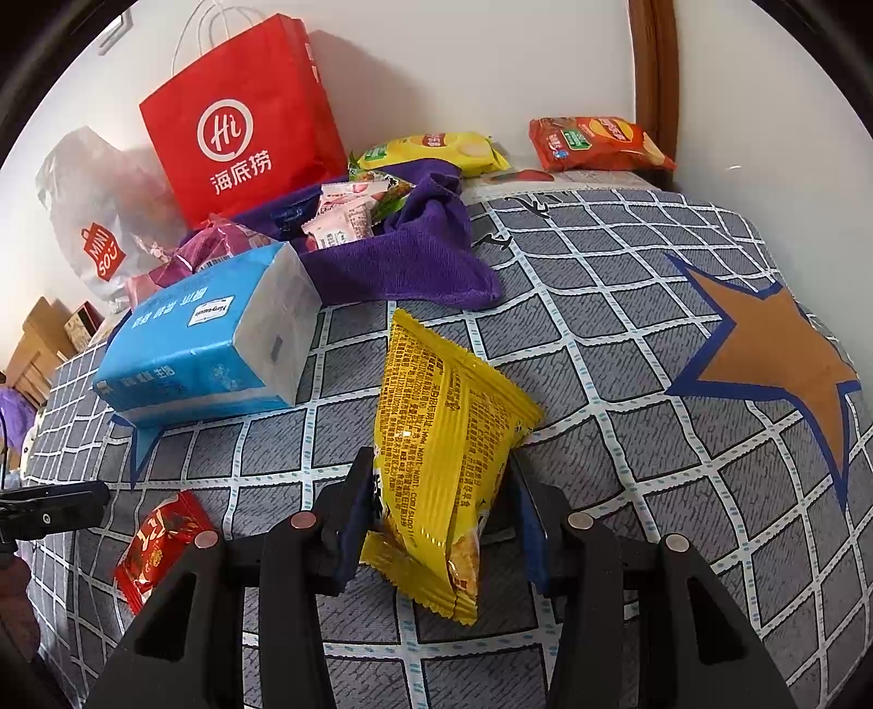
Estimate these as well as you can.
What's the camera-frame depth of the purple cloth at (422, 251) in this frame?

180 mm.

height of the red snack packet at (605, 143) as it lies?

52 mm.

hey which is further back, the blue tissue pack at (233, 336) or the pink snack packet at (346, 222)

The pink snack packet.

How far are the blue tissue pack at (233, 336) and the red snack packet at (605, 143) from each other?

451 mm.

